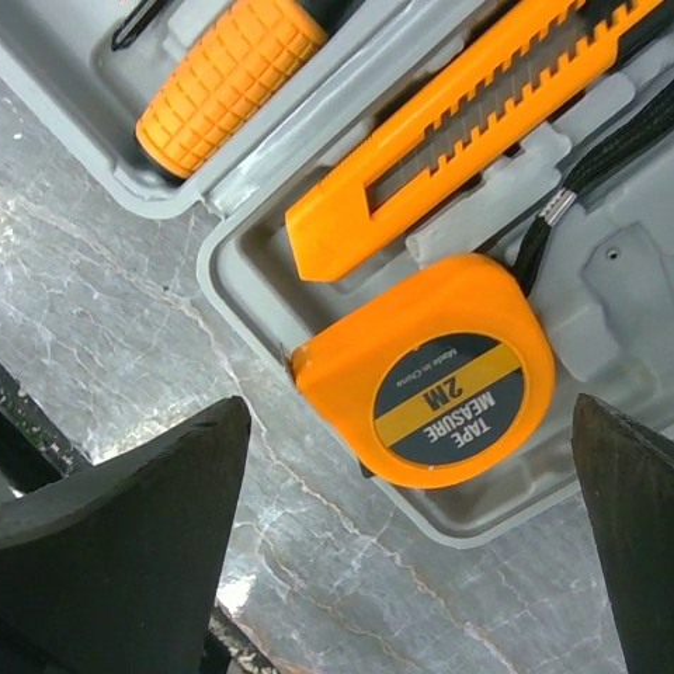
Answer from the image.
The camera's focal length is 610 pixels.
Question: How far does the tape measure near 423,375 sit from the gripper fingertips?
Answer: 0.3 inches

